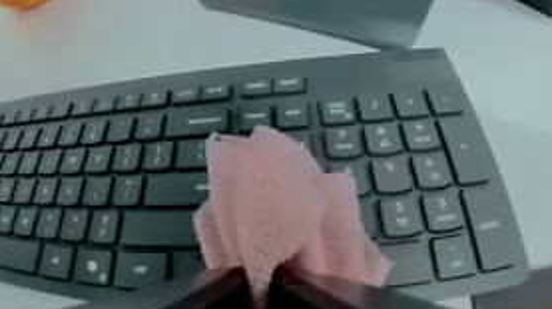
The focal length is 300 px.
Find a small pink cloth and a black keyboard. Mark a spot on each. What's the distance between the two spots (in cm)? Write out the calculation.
Small pink cloth: at (274, 212), depth ≈ 10.7 cm
Black keyboard: at (78, 190), depth ≈ 14.8 cm
Offset across the image ≈ 10.3 cm
Depth offset = 14.8 − 10.7 = 4.1 cm
Distance = √(offset across the image² + depth offset²) = √(10.3² + 4.1²) = 11.1 cm
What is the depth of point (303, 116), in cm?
15.0
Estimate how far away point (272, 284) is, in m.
0.097
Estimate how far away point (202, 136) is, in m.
0.155
